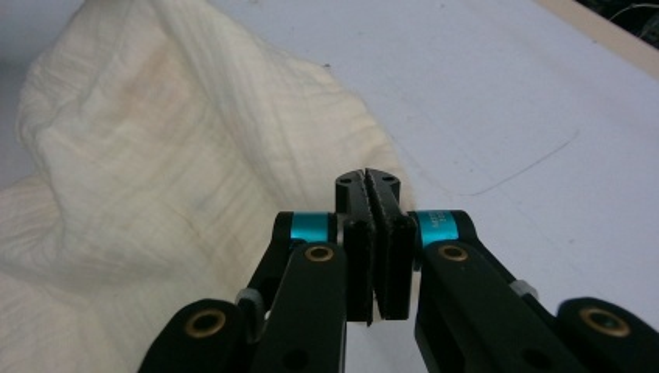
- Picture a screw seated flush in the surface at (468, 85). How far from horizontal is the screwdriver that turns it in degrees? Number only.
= 90
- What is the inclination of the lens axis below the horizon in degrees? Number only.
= 58
